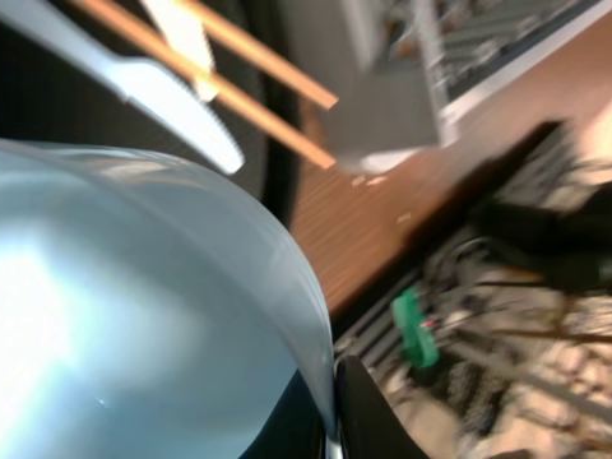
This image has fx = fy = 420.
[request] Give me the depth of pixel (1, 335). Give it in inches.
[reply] Approximately 4.8 inches
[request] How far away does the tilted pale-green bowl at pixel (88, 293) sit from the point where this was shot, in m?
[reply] Approximately 0.127 metres
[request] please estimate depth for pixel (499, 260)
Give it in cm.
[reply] Approximately 40.4 centimetres
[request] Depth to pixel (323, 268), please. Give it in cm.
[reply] Approximately 31.8 centimetres
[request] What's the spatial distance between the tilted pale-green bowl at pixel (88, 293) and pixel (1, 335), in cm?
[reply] Approximately 2.4 centimetres
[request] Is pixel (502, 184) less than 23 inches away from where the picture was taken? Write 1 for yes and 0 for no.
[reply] 1
